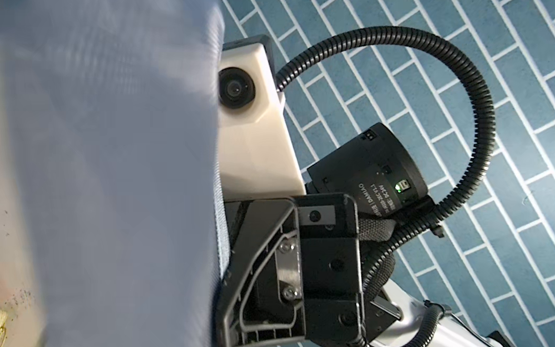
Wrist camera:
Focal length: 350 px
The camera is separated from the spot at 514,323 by 702 mm.
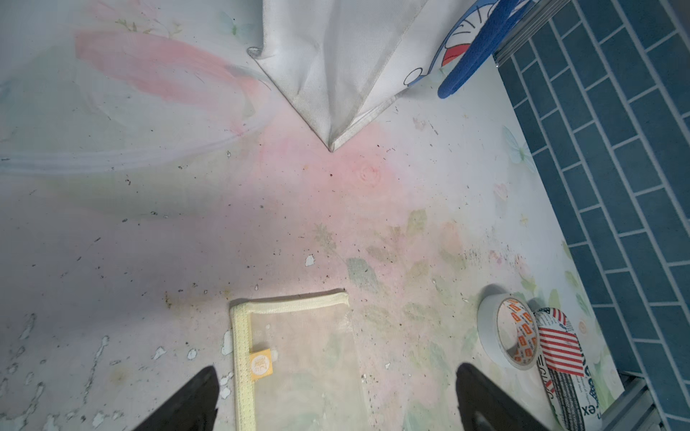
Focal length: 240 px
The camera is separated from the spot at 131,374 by 183 mm.
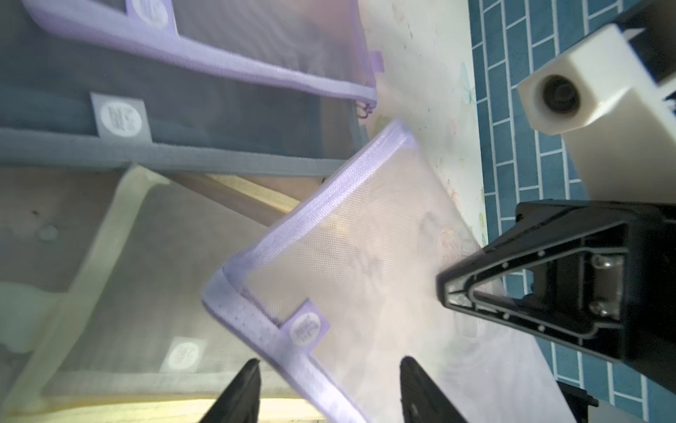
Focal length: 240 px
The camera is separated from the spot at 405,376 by 84 mm.
